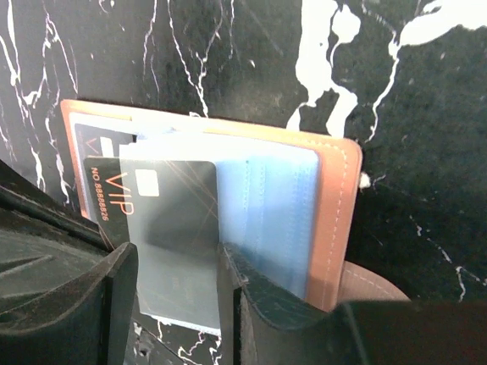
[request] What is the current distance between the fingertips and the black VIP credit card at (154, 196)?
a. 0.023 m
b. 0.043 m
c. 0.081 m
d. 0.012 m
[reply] a
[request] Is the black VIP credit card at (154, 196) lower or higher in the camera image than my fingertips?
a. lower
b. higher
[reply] b
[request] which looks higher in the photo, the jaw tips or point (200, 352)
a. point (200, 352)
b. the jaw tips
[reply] b
